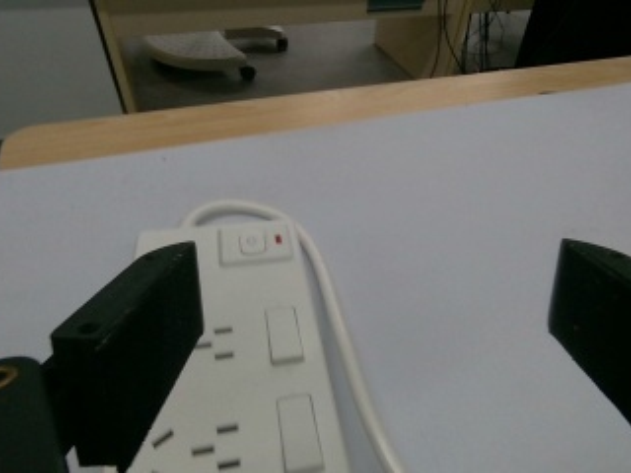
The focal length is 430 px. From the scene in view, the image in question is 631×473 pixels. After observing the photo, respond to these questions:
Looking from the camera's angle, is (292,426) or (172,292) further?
(292,426)

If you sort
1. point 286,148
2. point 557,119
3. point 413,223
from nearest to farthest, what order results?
1. point 413,223
2. point 286,148
3. point 557,119

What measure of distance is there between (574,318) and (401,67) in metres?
2.03

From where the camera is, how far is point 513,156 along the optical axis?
1.163ft

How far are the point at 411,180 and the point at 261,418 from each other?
216mm

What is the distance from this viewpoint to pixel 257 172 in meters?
0.32

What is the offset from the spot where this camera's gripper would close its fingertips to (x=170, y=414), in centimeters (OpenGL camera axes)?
(-6.9, -6.1, -5.3)

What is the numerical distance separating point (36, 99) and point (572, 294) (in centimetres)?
155.3

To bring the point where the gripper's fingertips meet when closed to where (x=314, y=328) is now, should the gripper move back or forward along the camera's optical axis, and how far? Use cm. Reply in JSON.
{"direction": "forward", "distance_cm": 8.5}

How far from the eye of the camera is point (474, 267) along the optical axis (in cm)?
26.5

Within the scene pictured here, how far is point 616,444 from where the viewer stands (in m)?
0.19

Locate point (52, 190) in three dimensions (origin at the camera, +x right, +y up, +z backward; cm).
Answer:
(-17.8, 3.1, -29.4)

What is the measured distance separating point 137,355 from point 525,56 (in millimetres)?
1661

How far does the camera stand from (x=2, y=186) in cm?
29.4

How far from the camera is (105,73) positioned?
1.29 m

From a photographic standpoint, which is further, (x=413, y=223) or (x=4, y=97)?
(x=4, y=97)

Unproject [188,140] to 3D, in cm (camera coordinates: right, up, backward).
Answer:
(-11.3, 8.5, -38.4)

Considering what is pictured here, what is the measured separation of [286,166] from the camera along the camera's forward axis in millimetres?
328

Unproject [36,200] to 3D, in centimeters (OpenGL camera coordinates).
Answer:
(-18.3, 2.4, -28.6)

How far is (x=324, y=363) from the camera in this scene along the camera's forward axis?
0.609ft

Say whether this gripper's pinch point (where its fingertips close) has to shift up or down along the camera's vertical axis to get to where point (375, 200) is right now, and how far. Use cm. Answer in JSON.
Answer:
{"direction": "up", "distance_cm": 3.4}

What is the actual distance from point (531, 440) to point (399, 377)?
0.07 metres

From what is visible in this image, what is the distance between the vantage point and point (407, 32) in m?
1.81

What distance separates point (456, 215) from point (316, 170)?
109 millimetres

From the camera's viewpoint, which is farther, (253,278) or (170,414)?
(253,278)

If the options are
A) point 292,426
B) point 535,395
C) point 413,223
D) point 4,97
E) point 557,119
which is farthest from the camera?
point 4,97

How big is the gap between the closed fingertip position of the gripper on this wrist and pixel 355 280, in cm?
14.1
